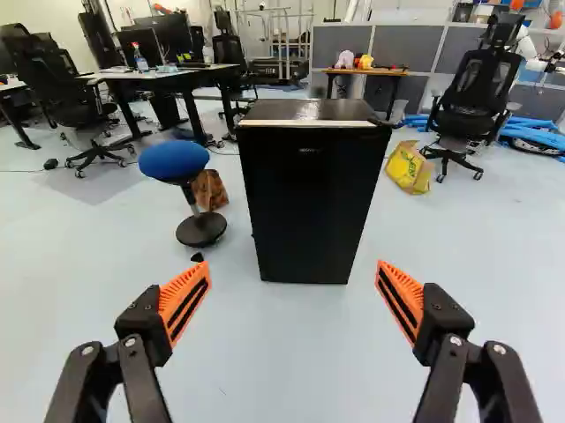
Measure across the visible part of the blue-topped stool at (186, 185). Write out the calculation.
Physical size ≈ 56.8 cm
Endpoints: (164, 143), (216, 240)
Size in pixels = √((216 − 164)² + (240 − 143)²) = 110 px
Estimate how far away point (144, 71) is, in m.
1.816
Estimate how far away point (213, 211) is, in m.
1.574
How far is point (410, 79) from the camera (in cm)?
280.6
